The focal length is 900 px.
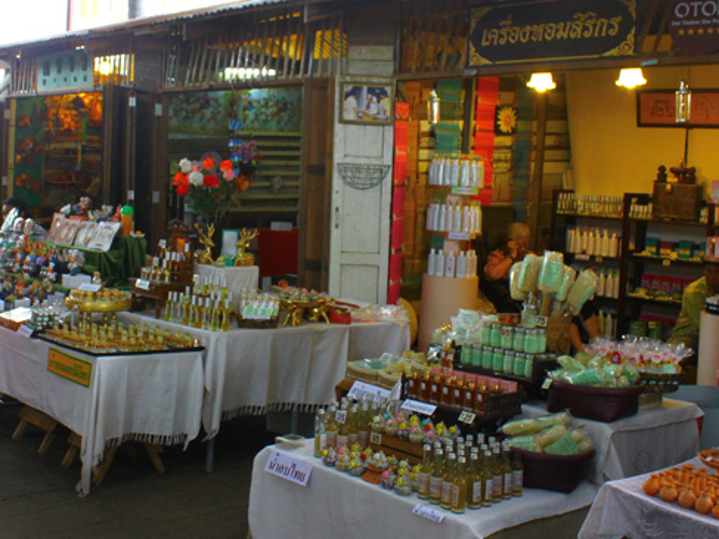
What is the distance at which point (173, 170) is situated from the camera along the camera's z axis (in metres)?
10.6

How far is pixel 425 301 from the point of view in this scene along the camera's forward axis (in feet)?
30.3

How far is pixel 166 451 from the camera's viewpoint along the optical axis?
6124 mm

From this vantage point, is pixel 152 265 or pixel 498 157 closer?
pixel 152 265

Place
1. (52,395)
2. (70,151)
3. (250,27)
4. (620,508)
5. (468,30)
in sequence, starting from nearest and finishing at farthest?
(620,508)
(52,395)
(468,30)
(250,27)
(70,151)

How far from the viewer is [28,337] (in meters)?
5.88

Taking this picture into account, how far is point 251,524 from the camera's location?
4.11m

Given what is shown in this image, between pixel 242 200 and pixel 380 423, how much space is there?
20.2 feet

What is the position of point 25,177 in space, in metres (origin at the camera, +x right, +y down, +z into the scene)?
(-4.63, -1.27, 12.22)

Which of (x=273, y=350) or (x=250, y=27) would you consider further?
(x=250, y=27)

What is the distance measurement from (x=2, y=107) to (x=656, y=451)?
1072cm

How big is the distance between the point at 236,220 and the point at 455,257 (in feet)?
7.94

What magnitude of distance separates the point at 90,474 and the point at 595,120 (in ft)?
24.1

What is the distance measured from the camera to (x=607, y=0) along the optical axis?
6.83m

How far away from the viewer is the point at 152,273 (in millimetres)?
6502

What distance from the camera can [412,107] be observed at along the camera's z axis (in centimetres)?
907

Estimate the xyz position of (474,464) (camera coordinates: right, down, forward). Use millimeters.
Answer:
(450, 765, 3609)

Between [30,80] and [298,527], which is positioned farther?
[30,80]

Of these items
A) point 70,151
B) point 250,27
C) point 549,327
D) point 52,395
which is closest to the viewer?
point 549,327

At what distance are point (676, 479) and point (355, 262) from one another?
5.50 m

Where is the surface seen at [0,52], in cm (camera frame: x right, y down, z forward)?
(-526, -318, 1281)

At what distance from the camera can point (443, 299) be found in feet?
29.7

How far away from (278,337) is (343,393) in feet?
3.72
